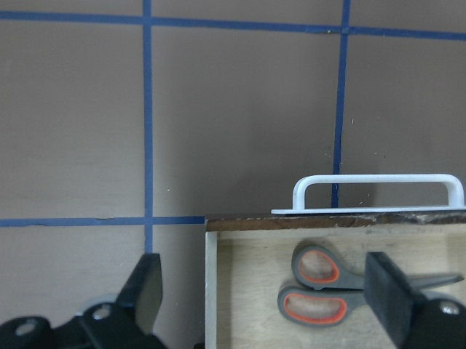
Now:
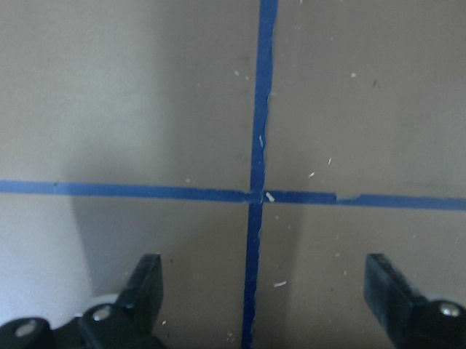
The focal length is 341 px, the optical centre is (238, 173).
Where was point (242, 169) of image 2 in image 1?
[327, 202]
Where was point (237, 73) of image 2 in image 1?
[324, 154]
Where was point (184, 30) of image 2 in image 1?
[302, 137]
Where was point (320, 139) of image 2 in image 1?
[363, 184]
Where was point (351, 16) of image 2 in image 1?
[371, 130]
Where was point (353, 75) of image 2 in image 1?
[374, 154]
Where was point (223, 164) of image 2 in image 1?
[317, 200]
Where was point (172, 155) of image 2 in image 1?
[292, 196]
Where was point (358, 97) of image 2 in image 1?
[378, 164]
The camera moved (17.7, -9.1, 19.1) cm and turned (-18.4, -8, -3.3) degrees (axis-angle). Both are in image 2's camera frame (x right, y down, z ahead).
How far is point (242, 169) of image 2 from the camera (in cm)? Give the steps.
In image 1: (327, 202)
Lens distortion: small
Corrected for the turn = (327, 202) rotated by (18.4, 8, 3.3) degrees = (385, 96)
Shift in x = 385 - 242 = 143 px
Pixels from centre = 385 - 238 = 147 px
Depth = (focal length * move right - pixels from centre * move ahead) / shift = (341 * 17.7 - 147 * 19.1) / 143 = (6035.7 - 2807.7) / 143 = 3228 / 143 = 22.6 cm
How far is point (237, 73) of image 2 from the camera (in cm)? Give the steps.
In image 1: (324, 154)
Lens distortion: small
Corrected for the turn = (324, 154) rotated by (18.4, 8, 3.3) degrees = (390, 41)
Shift in x = 390 - 237 = 153 px
Pixels from centre = 390 - 238 = 152 px
Depth = (focal length * move right - pixels from centre * move ahead) / shift = (341 * 17.7 - 152 * 19.1) / 153 = (6035.7 - 2903.2) / 153 = 3132.5 / 153 = 20.5 cm
